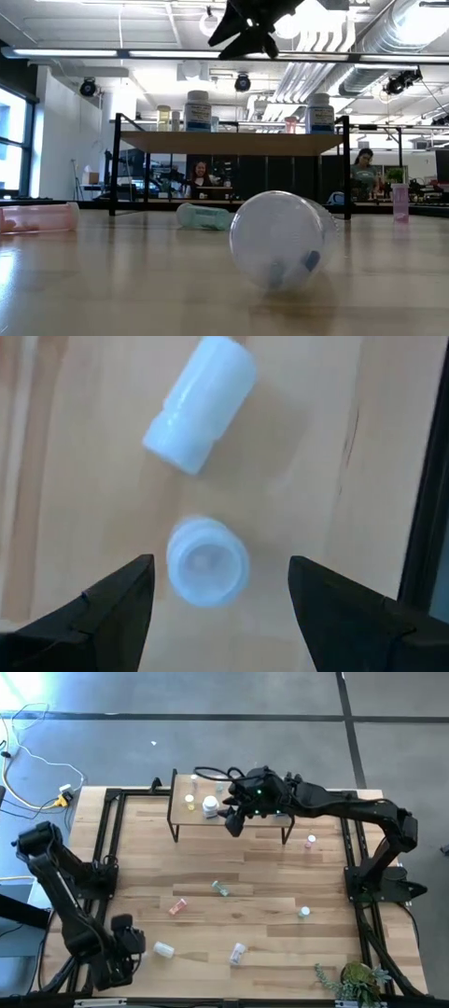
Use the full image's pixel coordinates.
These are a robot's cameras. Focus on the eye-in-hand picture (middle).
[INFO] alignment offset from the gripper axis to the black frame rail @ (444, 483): Right by 13.1 centimetres, up by 1.0 centimetres.
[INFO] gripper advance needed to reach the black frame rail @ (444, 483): 8.2 centimetres.
